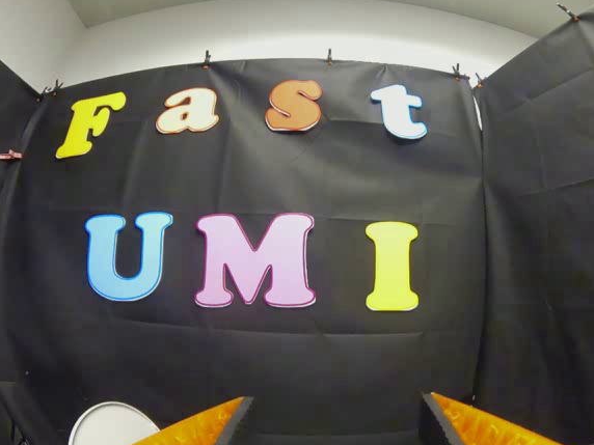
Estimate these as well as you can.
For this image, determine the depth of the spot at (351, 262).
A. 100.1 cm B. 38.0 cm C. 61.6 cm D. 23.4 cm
A
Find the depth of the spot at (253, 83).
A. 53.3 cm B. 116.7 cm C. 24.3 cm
B
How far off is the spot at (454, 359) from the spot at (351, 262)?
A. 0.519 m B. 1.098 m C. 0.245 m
A
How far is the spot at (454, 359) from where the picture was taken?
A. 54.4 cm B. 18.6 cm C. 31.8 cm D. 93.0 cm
D
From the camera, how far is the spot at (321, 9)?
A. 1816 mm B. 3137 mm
A
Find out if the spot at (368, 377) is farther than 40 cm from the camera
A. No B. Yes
B
